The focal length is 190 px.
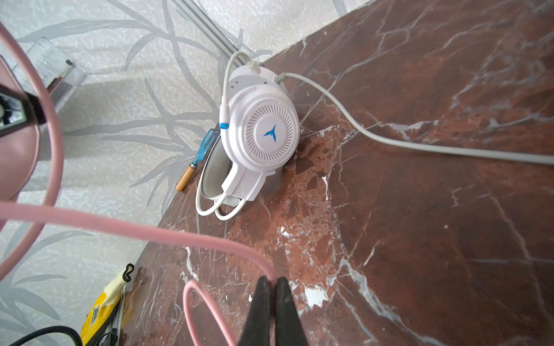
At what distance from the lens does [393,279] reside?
0.406ft

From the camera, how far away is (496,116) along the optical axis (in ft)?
0.407

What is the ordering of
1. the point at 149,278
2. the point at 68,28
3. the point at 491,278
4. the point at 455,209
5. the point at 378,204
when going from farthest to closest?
the point at 68,28
the point at 149,278
the point at 378,204
the point at 455,209
the point at 491,278

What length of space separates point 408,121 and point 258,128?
0.451ft

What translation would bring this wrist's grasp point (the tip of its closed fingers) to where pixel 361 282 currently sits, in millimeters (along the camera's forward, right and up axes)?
(42, 65, -20)

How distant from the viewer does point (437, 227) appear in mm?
120

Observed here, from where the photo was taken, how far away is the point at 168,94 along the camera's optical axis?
0.603 metres

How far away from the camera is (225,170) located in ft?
1.228

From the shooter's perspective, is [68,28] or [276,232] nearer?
[276,232]

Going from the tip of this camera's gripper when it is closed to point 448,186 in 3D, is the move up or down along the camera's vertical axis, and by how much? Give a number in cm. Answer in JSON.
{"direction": "up", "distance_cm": 4.3}

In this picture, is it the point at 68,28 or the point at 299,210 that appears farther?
the point at 68,28

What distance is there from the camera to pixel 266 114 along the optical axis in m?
0.211

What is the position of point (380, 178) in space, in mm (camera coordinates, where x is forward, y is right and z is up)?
(160, 91, -3)

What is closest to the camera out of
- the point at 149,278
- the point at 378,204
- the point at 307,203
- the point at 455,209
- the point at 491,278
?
the point at 491,278

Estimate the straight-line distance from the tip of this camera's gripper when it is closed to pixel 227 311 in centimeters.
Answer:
15.9

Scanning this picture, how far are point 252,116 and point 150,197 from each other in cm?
57.1

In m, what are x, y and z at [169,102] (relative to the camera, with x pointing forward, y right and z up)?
(0.608, -0.313, 0.210)

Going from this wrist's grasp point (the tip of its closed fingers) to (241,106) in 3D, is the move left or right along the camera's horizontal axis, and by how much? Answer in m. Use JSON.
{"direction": "left", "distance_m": 0.029}

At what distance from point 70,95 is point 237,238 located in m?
0.583

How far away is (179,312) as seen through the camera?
0.284m

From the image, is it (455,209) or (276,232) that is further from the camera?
(276,232)

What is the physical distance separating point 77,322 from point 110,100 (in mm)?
626

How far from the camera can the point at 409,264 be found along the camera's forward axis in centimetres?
12.2

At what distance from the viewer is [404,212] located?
0.136 meters

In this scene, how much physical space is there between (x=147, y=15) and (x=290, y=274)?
72.0cm

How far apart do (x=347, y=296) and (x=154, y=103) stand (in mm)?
666

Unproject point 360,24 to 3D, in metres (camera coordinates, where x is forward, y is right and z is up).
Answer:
(0.287, 0.133, 0.206)
